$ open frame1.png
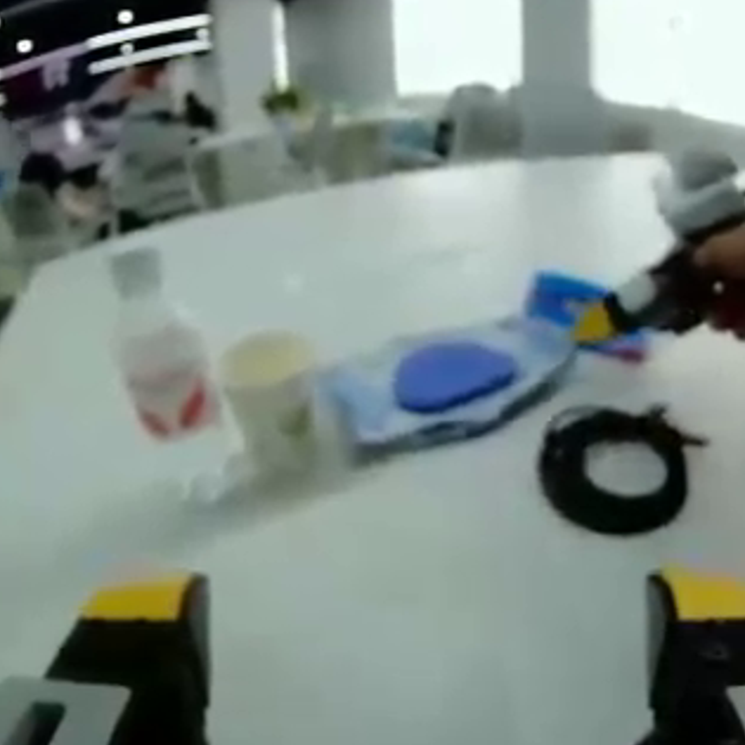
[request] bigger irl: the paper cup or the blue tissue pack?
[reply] blue tissue pack
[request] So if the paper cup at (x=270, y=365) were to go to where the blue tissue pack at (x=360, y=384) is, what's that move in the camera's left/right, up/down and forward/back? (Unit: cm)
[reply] right 4.8, down 1.4, forward 9.2
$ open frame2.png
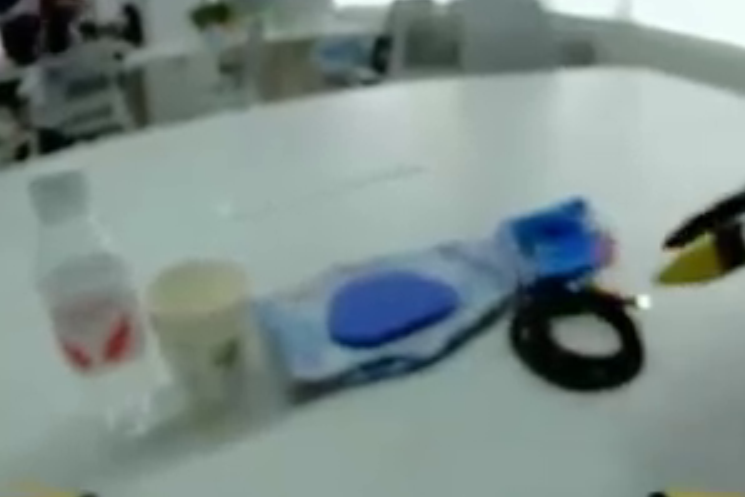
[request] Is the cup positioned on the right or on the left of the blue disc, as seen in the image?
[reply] left
